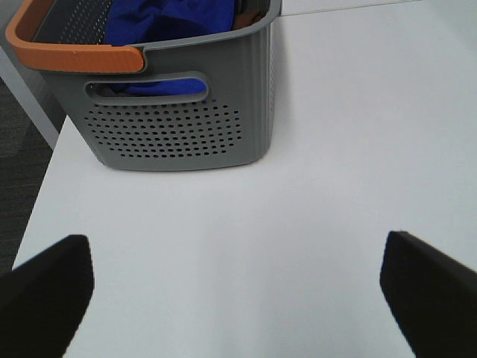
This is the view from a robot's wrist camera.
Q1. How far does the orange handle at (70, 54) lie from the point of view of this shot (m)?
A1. 0.32

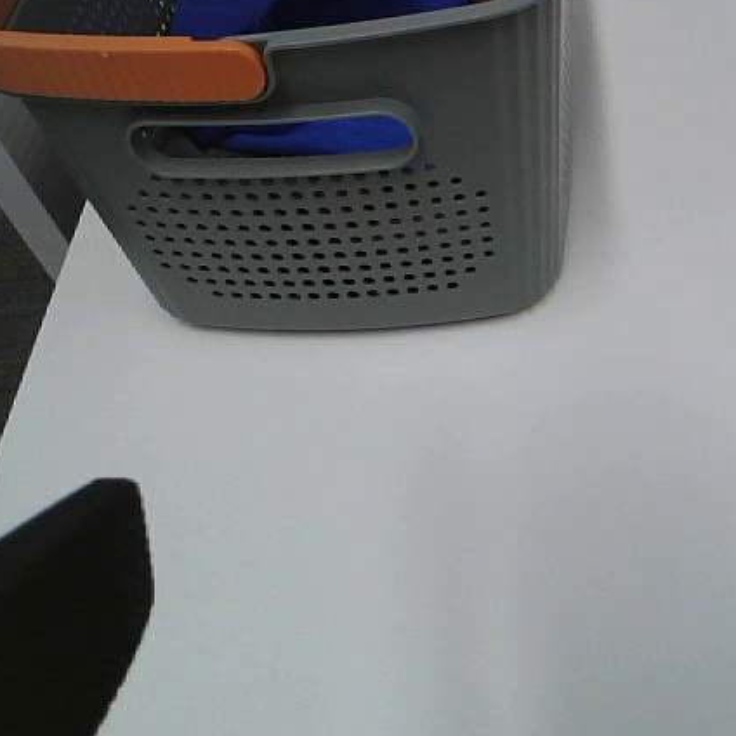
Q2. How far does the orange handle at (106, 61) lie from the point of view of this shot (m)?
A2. 0.32

